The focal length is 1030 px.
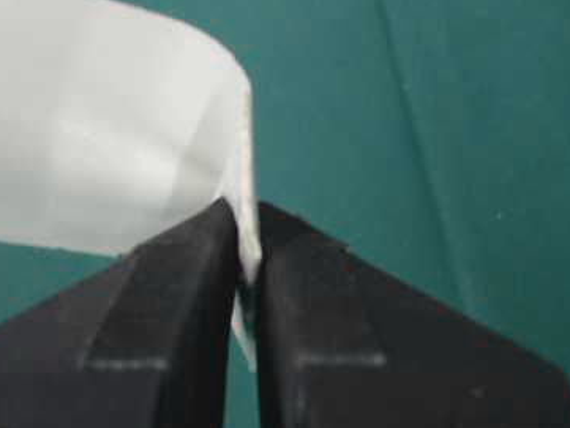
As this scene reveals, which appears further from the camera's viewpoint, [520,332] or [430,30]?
[430,30]

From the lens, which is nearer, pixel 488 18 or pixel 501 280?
pixel 501 280

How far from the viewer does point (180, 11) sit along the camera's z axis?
0.359 m

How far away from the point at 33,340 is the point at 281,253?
0.136ft

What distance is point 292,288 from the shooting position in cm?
11.6

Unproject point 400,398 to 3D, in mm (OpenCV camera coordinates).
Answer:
(9, 15, 84)

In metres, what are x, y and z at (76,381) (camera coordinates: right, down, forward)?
(-0.018, 0.014, 0.086)

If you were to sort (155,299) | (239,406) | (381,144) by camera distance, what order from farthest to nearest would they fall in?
(381,144), (239,406), (155,299)

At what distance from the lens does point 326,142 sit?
33.1cm

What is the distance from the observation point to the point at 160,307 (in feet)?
0.350

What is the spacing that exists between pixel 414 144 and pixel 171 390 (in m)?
0.248

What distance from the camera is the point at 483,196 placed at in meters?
0.324

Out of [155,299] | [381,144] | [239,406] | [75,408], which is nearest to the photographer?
[75,408]

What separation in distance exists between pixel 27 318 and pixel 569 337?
225 mm

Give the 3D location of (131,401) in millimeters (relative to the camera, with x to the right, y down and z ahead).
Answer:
(-12, 15, 83)

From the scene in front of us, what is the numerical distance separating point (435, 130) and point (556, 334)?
0.259 ft

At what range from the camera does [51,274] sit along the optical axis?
11.57 inches

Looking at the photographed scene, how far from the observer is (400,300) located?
11.1 cm

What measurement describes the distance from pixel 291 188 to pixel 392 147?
0.124ft

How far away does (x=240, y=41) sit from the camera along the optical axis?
352mm

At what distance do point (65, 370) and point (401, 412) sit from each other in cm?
2.9

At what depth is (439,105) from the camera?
1.129 ft

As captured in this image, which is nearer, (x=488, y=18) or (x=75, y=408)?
(x=75, y=408)
